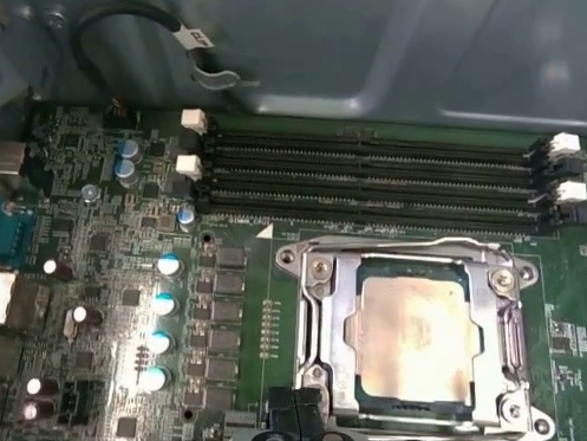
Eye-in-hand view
Can you tell how far the surface at (486, 404) is from the camera, in centimetres? No need to be exact. Answer in a sentence.
=> The distance from the camera to the surface at (486, 404) is 17cm.
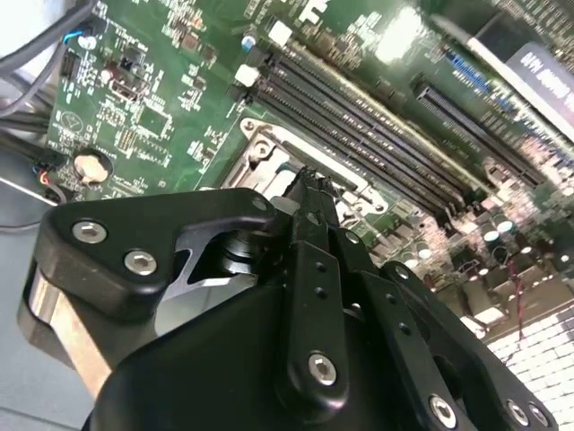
Can you tell how far the surface at (82, 321) is from the camera, in centimetres? No need to be exact. Answer in a sentence.
=> The distance from the camera to the surface at (82, 321) is 7cm.
